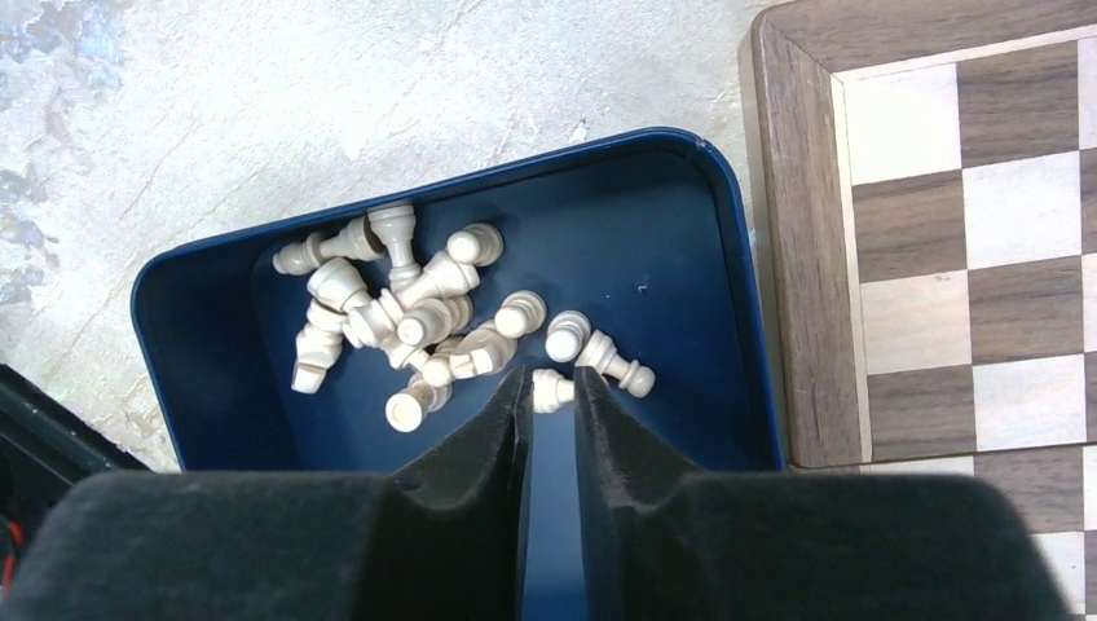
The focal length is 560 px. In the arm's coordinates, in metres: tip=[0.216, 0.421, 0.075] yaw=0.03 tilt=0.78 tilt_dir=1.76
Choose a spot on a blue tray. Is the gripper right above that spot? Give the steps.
Blue tray: at (615, 212)
Where the gripper would land: (571, 351)
Gap right in the picture ≈ 0.012 m
Gap up in the picture ≈ 0.047 m
Picture right, in the arm's axes = (cos(yaw), sin(yaw)) = (cos(0.03), sin(0.03)) = (1.000, 0.030)
Picture up, in the arm's axes = (-sin(yaw), cos(yaw)) = (-0.030, 1.000)
Move = gap right · picture right + gap up · picture up = 0.012 · (1.000, 0.030) + 0.047 · (-0.030, 1.000) = (0.011, 0.047) m
Target = tip + move = (0.216, 0.421) + (0.011, 0.047) = (0.227, 0.468) m
Distance to move = √(0.011² + 0.047²) = 0.048 m
Lined up (within 0.02 m)? 0.048 ≥ 0.02, so no
